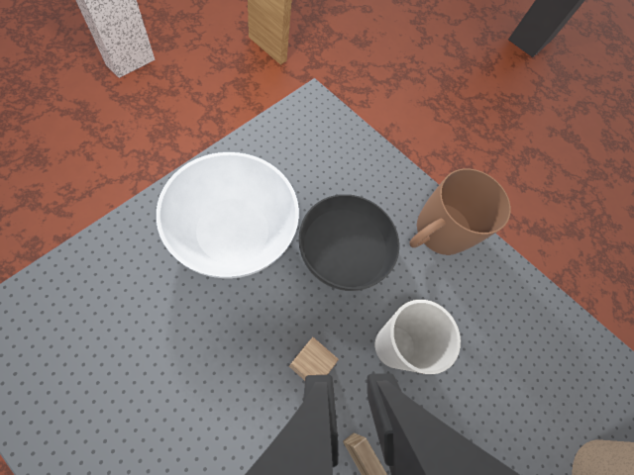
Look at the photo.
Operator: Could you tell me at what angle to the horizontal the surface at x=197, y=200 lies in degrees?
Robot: 51
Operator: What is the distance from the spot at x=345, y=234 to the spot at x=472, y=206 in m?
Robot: 0.18
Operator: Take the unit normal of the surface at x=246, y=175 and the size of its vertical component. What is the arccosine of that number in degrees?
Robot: 61
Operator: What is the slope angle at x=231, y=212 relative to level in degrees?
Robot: 0
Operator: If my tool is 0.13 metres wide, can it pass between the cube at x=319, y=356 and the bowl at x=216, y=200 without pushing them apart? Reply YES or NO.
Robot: NO
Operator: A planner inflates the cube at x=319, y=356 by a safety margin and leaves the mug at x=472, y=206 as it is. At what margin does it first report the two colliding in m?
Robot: 0.16
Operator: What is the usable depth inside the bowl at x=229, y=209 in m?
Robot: 0.05
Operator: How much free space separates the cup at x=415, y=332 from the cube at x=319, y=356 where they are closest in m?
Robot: 0.05
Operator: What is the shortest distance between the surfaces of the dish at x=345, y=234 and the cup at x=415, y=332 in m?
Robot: 0.04
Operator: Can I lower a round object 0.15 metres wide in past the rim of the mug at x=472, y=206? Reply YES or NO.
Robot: NO
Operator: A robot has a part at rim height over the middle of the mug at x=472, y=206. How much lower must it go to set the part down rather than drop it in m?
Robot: 0.08
